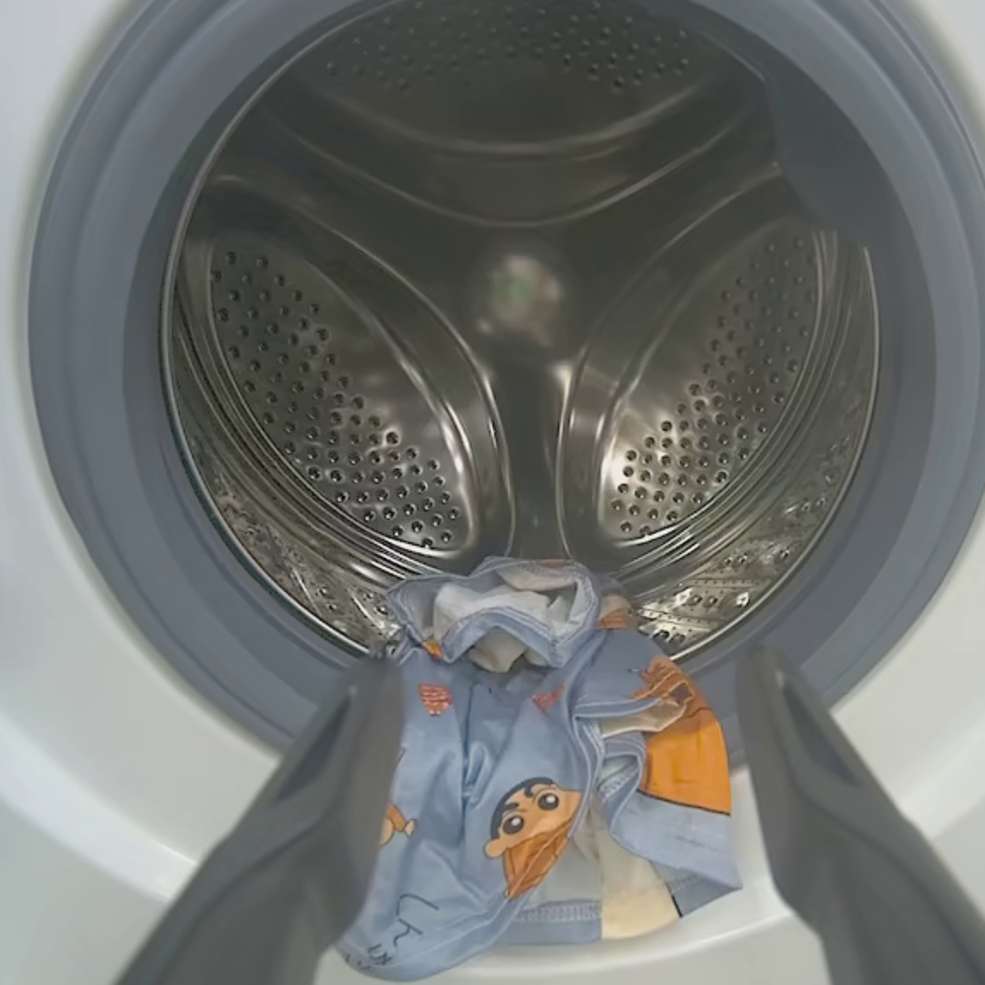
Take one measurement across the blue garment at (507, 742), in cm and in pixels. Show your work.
Actual size ≈ 16.6 cm
Edge pixels: (471, 575), (551, 940)
Apparent size = √((551 - 471)² + (940 - 575)²) = 374 px
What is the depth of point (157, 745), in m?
0.32
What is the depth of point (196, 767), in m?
0.33
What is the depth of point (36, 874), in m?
0.32
